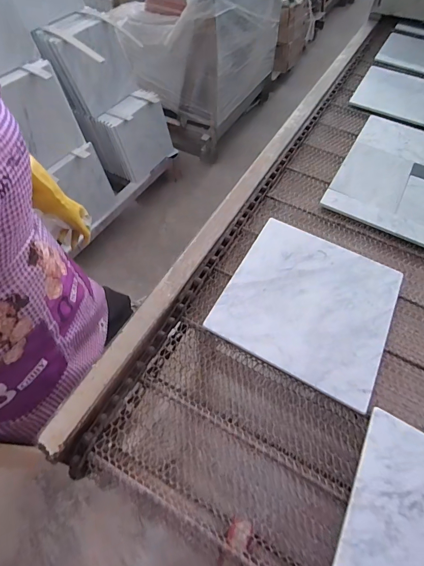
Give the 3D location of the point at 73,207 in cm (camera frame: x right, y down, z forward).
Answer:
(-33.4, -18.7, 82.8)

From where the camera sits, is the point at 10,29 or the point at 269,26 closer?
the point at 10,29

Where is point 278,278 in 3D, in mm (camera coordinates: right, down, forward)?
(134, -12, 688)

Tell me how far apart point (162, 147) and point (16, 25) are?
2.451ft

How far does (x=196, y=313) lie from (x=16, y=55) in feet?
3.446

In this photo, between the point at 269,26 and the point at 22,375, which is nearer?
the point at 22,375

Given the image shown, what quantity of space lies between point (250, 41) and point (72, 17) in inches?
34.61

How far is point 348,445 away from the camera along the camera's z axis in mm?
551

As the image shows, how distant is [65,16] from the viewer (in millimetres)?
1297

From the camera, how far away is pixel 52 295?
2.013 ft

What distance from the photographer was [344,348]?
616 millimetres

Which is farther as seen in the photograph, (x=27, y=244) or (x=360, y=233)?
(x=360, y=233)

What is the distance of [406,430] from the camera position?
1.794 feet

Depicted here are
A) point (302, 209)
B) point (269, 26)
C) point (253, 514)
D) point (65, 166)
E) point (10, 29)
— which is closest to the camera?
point (253, 514)

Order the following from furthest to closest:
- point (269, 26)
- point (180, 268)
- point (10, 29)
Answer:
point (269, 26), point (10, 29), point (180, 268)

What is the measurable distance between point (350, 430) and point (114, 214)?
132.4 cm

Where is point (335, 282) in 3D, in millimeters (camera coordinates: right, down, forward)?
(246, -5, 682)

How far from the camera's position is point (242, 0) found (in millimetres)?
1410

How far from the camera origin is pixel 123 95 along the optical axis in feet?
4.874

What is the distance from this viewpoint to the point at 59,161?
1259 mm

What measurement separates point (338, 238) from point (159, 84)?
1392 millimetres

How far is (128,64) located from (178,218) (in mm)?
719

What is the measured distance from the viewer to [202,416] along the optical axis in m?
0.579
